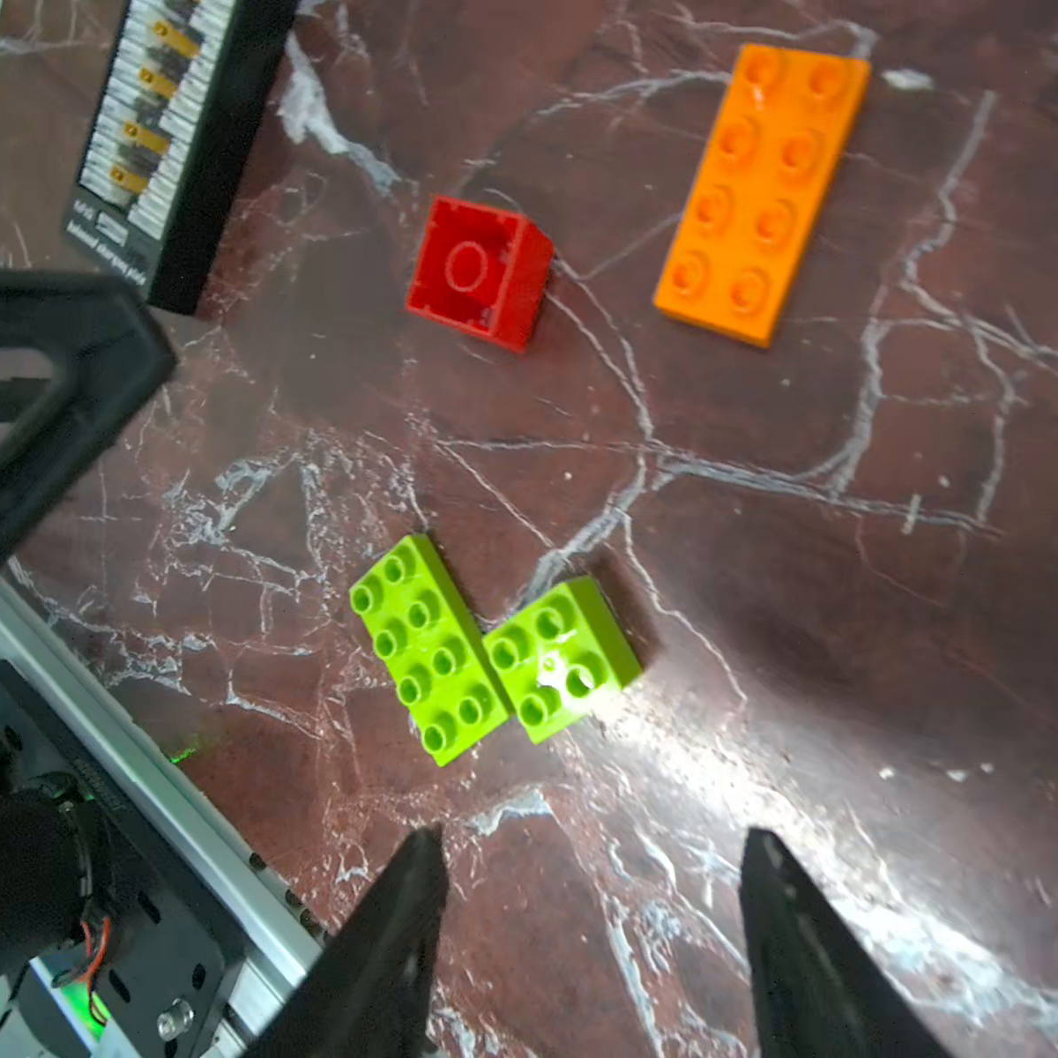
- Width across the small green lego brick near (562, 655), please. Tell me briefly.
- Just about 3.6cm.
- Range to the small green lego brick near (562, 655)? Tell me briefly.
- Somewhere near 16.2cm.
